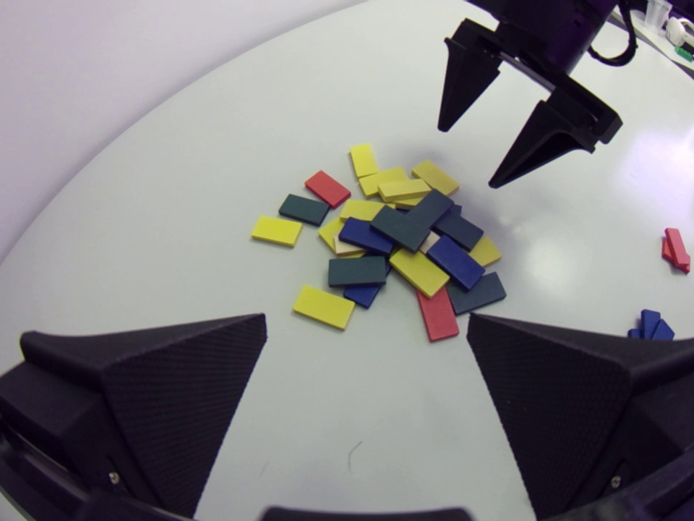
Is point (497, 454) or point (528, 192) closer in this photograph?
point (497, 454)

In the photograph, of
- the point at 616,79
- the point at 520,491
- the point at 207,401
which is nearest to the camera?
the point at 207,401

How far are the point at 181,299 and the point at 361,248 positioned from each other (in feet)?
0.533

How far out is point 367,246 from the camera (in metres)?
0.242

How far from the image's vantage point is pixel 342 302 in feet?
0.774

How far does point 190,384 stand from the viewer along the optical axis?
0.067 m

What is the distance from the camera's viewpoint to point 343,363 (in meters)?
0.219

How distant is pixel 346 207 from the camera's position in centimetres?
27.0

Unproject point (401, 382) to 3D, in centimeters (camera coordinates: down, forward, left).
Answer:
(8.2, 20.8, -3.6)

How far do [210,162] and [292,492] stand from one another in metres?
0.332

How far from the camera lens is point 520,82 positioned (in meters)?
0.348

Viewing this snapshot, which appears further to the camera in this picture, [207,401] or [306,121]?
[306,121]

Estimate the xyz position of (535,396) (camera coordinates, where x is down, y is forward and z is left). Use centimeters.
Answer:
(3.5, 6.7, -4.6)

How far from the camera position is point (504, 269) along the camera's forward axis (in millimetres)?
233

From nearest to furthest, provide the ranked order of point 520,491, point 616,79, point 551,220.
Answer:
point 520,491, point 551,220, point 616,79

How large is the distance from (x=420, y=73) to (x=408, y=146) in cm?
15.2

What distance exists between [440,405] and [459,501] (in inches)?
2.82

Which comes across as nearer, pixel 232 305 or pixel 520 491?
pixel 520 491

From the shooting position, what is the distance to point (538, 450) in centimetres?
6.3

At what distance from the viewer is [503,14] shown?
0.129m

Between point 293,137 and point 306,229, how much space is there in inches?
4.92

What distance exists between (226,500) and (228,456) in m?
0.036

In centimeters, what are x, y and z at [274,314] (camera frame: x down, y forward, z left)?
(4.1, 24.4, 5.5)
